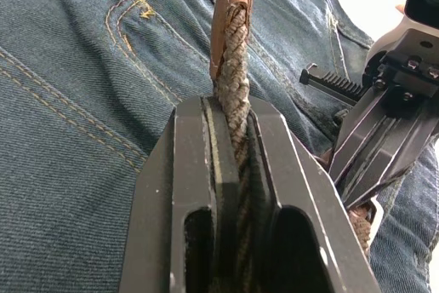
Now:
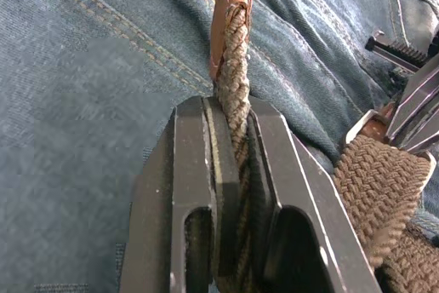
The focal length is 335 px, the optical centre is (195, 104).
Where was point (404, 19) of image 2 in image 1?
[347, 64]
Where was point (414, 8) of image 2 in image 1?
[357, 54]
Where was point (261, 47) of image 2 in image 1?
[173, 88]
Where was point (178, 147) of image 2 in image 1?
on the gripper
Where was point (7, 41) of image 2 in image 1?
out of view
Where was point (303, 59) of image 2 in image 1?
hidden
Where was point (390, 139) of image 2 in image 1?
hidden
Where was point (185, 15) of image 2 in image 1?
[87, 53]
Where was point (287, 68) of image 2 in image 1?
hidden
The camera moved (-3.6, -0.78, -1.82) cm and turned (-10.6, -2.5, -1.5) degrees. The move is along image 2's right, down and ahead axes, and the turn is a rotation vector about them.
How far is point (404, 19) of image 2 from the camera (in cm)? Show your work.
Match in image 1: (347, 64)
Lens distortion: small
Without the rotation = (347, 64) rotated by (10.6, 2.5, 1.5) degrees = (373, 2)
Disparity in x = 373 - 404 = -31 px
Pixels from centre = 373 - 195 = 178 px
Depth = (focal length · move right - pixels from centre · move ahead) / disparity = (335 · (-3.6) - 178 · (-1.82)) / (-31) = (-1206 - (-323.96)) / (-31) = -882.04 / (-31) = 28.5 cm
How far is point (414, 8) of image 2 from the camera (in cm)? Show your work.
Match in image 1: (357, 54)
Lens distortion: too large to triangulate
Depth ≈ 30.8 cm
